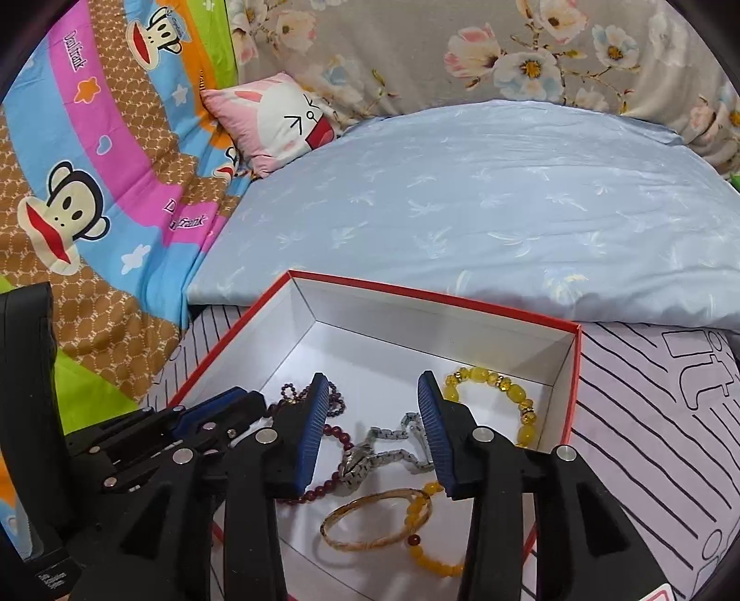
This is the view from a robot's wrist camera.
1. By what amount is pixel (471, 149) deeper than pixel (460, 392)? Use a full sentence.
The distance from the camera to pixel (471, 149) minus the distance to pixel (460, 392) comes out to 25.8cm.
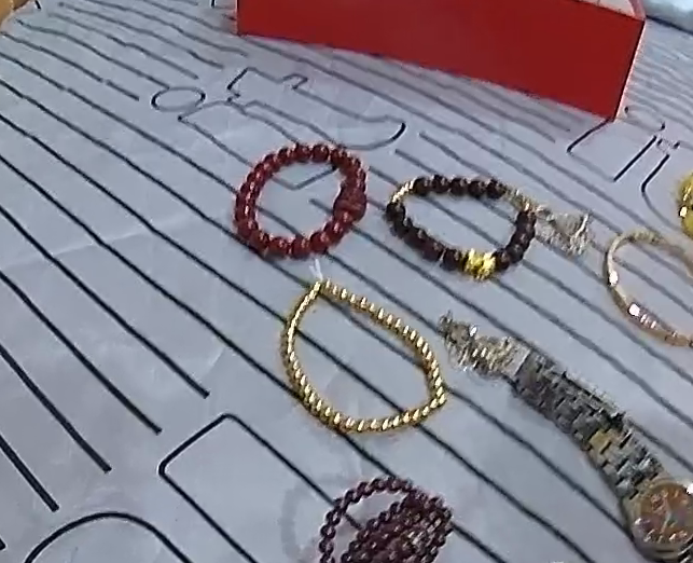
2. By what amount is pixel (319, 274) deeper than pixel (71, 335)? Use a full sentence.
The distance from the camera to pixel (319, 274) minus the distance to pixel (71, 335) comes out to 3.3cm.
